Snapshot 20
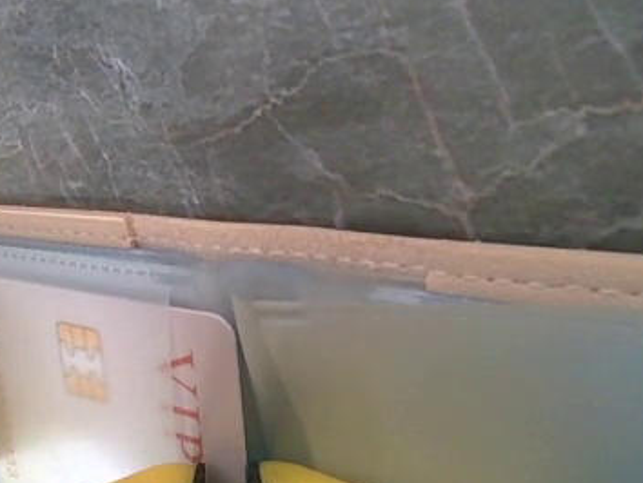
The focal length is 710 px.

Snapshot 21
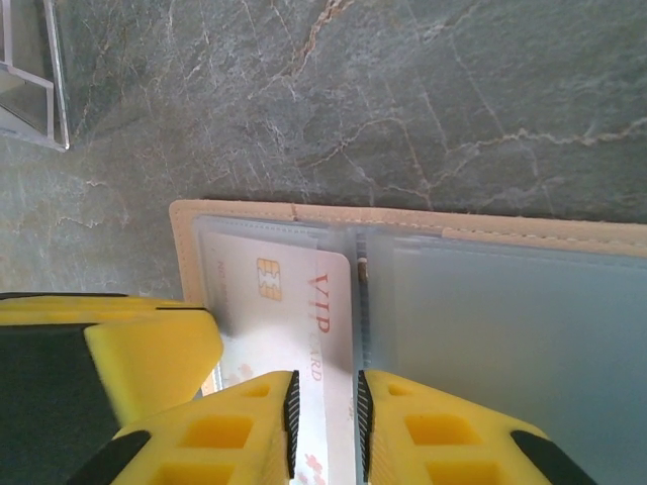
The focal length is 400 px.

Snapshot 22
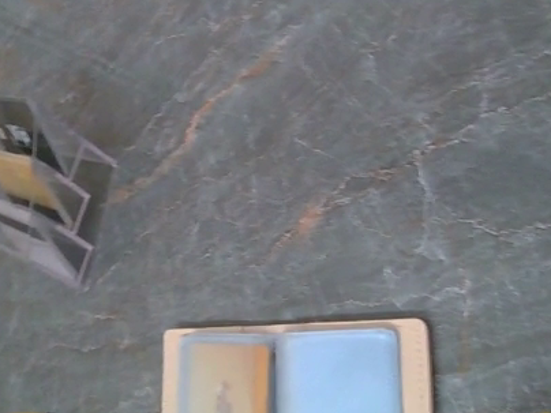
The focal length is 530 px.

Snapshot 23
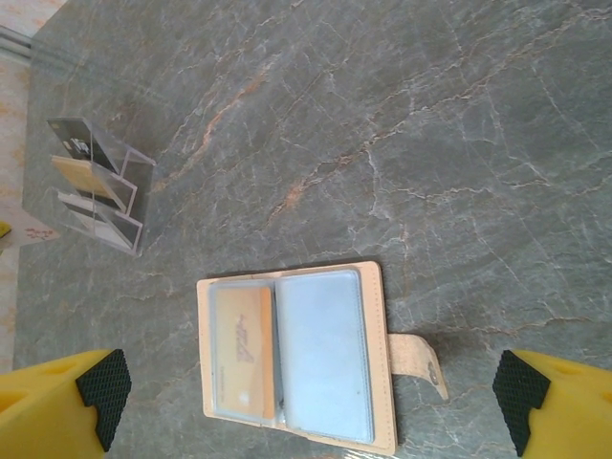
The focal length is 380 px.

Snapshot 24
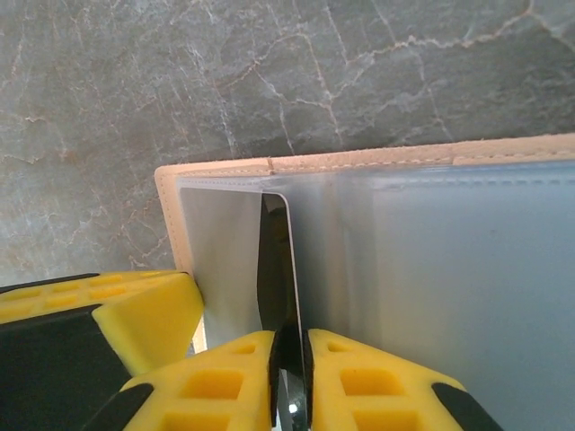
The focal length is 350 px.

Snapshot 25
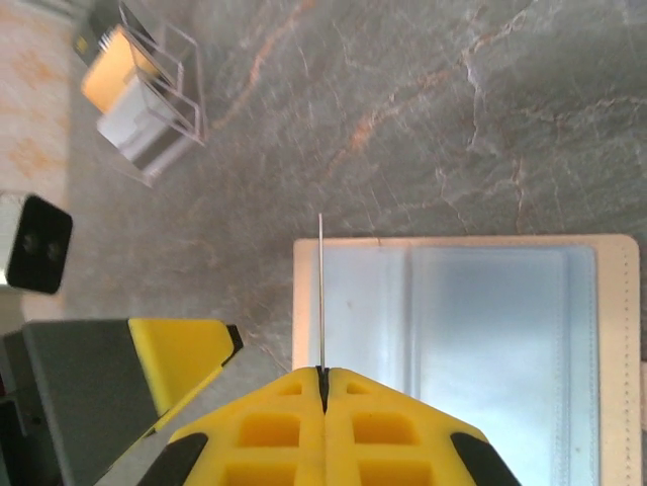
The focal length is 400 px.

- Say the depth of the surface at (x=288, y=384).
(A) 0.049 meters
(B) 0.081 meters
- B
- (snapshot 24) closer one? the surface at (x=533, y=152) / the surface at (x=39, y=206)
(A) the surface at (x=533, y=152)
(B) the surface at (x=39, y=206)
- A
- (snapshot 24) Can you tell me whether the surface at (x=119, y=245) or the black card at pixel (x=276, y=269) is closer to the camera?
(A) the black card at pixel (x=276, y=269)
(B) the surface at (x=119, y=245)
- A
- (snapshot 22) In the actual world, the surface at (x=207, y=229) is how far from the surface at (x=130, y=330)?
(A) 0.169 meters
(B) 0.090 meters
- B
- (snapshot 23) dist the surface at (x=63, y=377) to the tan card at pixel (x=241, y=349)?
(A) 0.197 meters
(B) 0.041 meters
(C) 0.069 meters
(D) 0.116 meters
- A
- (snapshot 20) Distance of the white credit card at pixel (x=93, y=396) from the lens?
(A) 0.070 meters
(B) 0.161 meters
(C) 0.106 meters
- C
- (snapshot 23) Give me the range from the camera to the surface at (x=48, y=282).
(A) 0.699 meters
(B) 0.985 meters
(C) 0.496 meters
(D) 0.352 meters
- C
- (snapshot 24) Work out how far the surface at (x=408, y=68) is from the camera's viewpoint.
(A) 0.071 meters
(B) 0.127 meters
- A
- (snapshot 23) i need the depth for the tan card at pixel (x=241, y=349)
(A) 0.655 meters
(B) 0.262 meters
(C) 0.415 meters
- B
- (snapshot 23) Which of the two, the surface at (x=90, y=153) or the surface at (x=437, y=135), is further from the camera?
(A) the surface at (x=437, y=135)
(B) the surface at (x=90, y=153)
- B
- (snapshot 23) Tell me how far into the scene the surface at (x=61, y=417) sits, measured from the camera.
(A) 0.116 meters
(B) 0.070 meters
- B
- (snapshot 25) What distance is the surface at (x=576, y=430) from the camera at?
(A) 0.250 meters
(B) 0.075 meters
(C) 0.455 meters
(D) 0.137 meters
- D
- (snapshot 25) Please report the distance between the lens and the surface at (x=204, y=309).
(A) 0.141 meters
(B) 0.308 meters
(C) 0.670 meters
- B
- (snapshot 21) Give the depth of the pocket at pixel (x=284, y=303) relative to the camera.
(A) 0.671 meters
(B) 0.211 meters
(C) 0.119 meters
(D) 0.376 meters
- C
